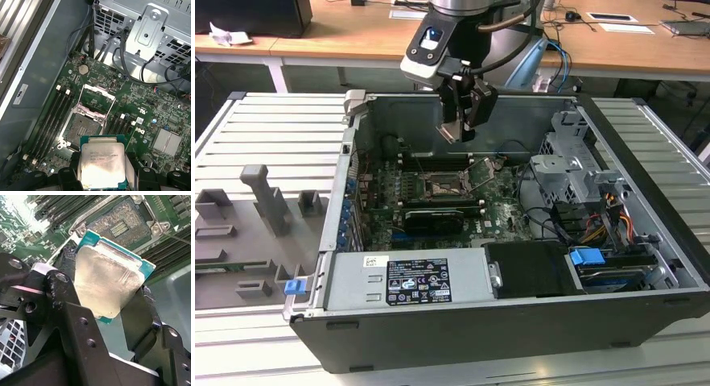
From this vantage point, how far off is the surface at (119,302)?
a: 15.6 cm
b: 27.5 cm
a
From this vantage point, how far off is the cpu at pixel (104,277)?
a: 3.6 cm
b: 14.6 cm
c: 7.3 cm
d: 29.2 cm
b
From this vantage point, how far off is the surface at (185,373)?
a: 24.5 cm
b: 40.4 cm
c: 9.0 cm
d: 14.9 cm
c
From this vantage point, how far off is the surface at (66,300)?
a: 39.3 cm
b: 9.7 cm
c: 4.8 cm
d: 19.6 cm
b
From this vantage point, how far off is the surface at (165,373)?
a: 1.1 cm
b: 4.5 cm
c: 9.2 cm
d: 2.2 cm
c
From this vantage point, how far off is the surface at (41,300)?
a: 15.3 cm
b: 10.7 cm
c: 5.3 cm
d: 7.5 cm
b
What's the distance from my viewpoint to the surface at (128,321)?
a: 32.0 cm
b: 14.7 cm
b
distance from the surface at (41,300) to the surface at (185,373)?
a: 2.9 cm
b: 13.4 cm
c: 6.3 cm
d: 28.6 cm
c
